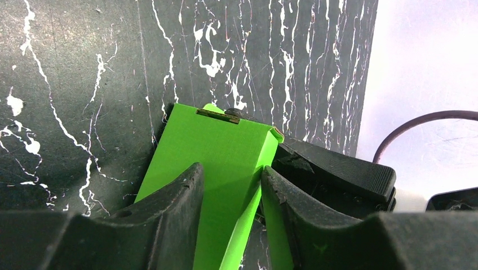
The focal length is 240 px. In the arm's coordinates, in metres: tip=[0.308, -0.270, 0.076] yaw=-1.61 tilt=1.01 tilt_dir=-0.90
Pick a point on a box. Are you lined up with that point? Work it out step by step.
Box: pixel (218, 140)
Where the gripper would land if lowered straight down: (168, 145)
Error right in the image ≈ 0.002 m
Error up in the image ≈ 0.013 m
Image right, in the arm's axes = (cos(yaw), sin(yaw)) = (cos(-1.61), sin(-1.61)) = (-0.039, -0.999)
Image up, in the arm's axes = (-sin(yaw), cos(yaw)) = (0.999, -0.039)
Move = error right × image right + error up × image up = 0.002 × (-0.039, -0.999) + 0.013 × (0.999, -0.039) = (0.013, -0.003) m
New position = tip + move = (0.308, -0.270) + (0.013, -0.003) = (0.321, -0.273) m
Distance to move = √(0.013² + (-0.003)²) = 0.013 m
Lined up (within 0.02 m)? 0.013 < 0.02, so yes
